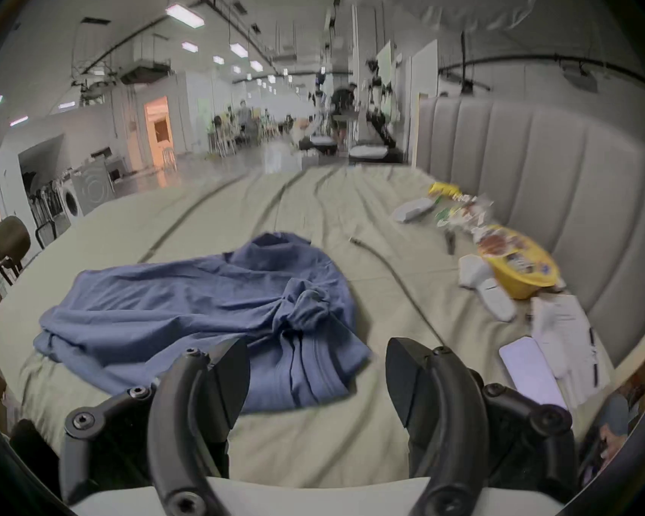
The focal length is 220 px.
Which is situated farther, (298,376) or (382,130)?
(382,130)

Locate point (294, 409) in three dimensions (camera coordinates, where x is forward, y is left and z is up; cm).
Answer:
(17.9, 2.7, -15.1)

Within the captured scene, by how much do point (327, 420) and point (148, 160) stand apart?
321.73 inches

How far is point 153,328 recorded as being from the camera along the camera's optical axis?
0.719 feet

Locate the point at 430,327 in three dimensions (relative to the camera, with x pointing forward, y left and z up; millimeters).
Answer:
(250, -141, -92)

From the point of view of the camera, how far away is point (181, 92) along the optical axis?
4.248 m

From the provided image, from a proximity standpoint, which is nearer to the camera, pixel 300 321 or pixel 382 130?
pixel 300 321

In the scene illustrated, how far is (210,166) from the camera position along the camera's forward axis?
4016mm

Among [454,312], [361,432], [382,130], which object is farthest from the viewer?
[382,130]

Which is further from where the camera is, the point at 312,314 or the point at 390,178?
the point at 390,178

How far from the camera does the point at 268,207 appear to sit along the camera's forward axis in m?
0.565

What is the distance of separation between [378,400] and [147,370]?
0.276m

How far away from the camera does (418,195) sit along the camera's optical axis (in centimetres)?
62.1

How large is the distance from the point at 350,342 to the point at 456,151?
727 mm

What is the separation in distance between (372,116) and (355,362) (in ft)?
9.238

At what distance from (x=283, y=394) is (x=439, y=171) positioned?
0.878 meters

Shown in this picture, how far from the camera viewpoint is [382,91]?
1.975 metres

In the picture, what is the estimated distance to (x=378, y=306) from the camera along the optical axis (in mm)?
286

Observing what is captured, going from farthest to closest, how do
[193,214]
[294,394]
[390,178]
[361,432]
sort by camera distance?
[390,178] > [193,214] > [294,394] > [361,432]

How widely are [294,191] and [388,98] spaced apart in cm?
250.3

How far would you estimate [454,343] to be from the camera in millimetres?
226

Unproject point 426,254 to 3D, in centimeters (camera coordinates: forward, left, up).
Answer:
(37.9, -19.7, 0.6)

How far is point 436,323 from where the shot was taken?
254mm
